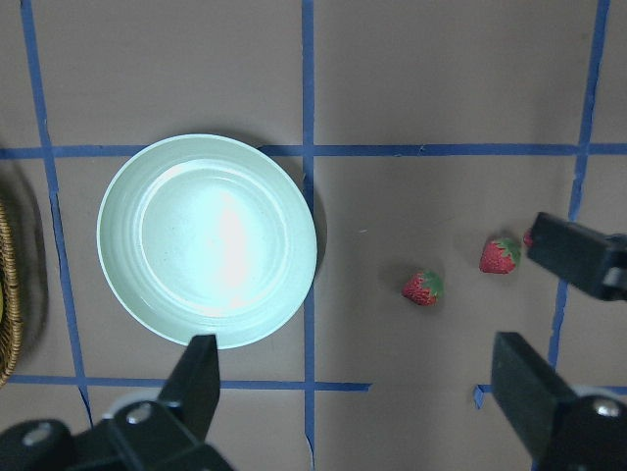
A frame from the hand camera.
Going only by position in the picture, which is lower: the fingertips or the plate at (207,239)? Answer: the fingertips
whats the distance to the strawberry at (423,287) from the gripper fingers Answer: 0.26 meters
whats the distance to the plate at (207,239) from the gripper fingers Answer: 0.29 meters
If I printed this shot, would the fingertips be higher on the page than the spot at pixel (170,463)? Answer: yes
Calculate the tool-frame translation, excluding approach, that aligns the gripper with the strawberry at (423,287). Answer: 0.07 meters right, 0.06 meters down
